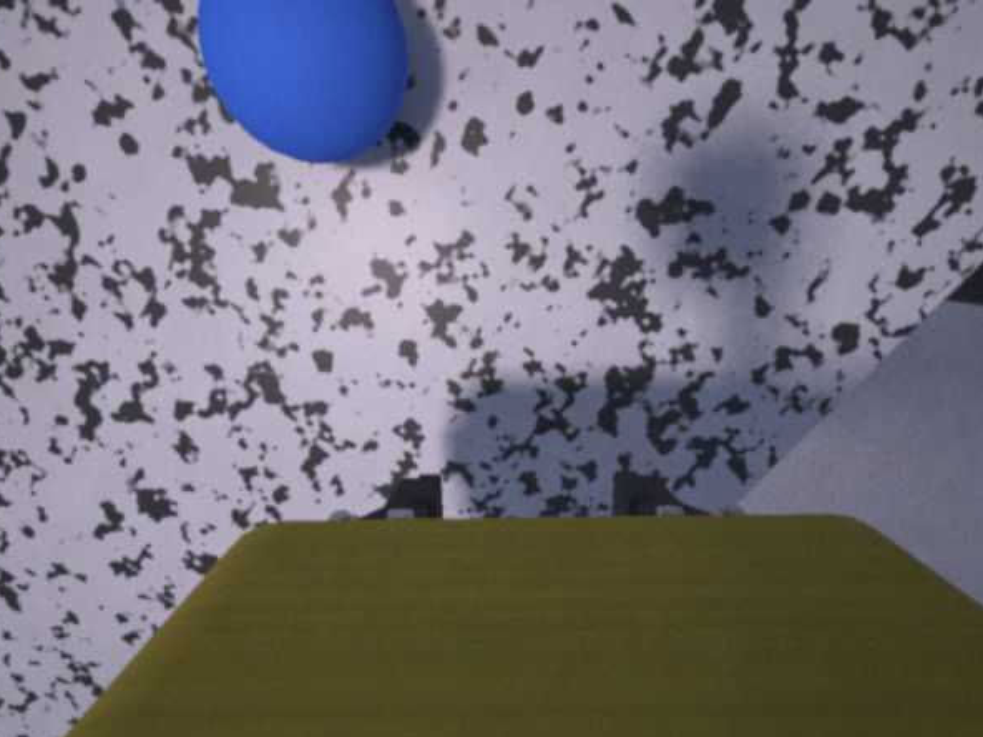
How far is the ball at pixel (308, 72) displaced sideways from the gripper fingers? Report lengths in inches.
Roughly 2.2 in to the left for the ball at pixel (308, 72).

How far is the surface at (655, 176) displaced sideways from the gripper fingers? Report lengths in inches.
Roughly 1.8 in to the right for the surface at (655, 176).

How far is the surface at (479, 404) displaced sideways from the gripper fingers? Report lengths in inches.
Roughly 0.6 in to the left for the surface at (479, 404).

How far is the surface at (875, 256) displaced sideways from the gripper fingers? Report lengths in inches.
Roughly 5.1 in to the right for the surface at (875, 256).

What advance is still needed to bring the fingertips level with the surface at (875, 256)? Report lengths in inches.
Roughly 2.2 in.

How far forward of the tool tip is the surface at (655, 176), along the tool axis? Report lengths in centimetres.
Roughly 5.5 cm ahead of the tips.

